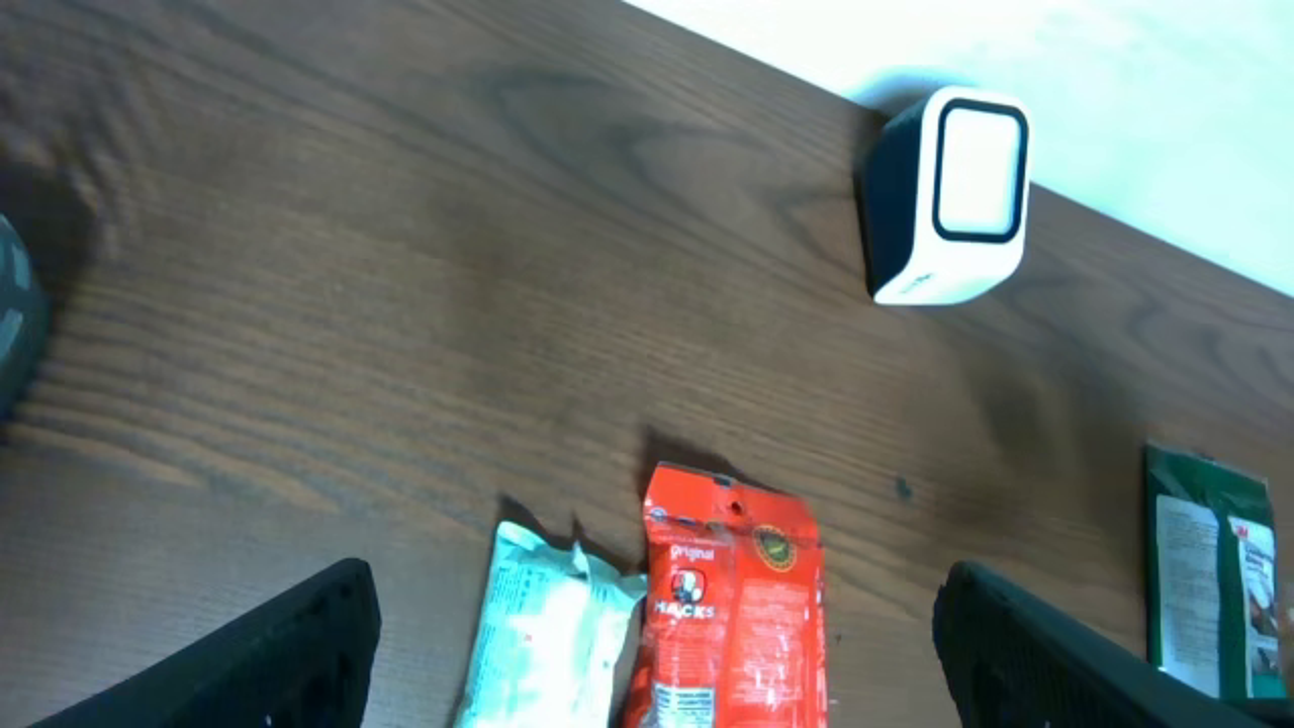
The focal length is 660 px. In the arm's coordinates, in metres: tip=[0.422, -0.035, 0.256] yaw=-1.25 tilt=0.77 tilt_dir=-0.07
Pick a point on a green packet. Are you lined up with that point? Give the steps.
Green packet: pixel (559, 595)
Where the gripper would land if lowered straight down: (467, 546)
Offset right in the image ≈ 0.042 m
Offset up in the image ≈ -0.021 m
Image right, in the arm's axes = (cos(yaw), sin(yaw)) = (cos(-1.25), sin(-1.25)) = (0.315, -0.949)
Image up, in the arm's axes = (-sin(yaw), cos(yaw)) = (0.949, 0.315)
Move = offset right · image right + offset up · image up = 0.042 · (0.315, -0.949) + (-0.021) · (0.949, 0.315) = (-0.007, -0.046) m
Goal = tip + move = (0.422, -0.035) + (-0.007, -0.046) = (0.415, -0.081) m
Length of the move = √((-0.007)² + (-0.046)²) = 0.047 m
Lined up (within 0.02 m)? 0.047 ≥ 0.02, so no
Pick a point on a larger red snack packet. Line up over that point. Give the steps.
Larger red snack packet: pixel (730, 670)
Where the gripper would land if lowered straight down: (467, 546)
Offset right in the image ≈ 0.131 m
Offset up in the image ≈ -0.059 m
Image right, in the arm's axes = (cos(yaw), sin(yaw)) = (cos(-1.25), sin(-1.25)) = (0.315, -0.949)
Image up, in the arm's axes = (-sin(yaw), cos(yaw)) = (0.949, 0.315)
Move = offset right · image right + offset up · image up = 0.131 · (0.315, -0.949) + (-0.059) · (0.949, 0.315) = (-0.015, -0.143) m
Goal = tip + move = (0.422, -0.035) + (-0.015, -0.143) = (0.407, -0.178) m
Length of the move = √((-0.015)² + (-0.143)²) = 0.144 m
Already lined up (within 0.02 m)? 0.144 ≥ 0.02, so no
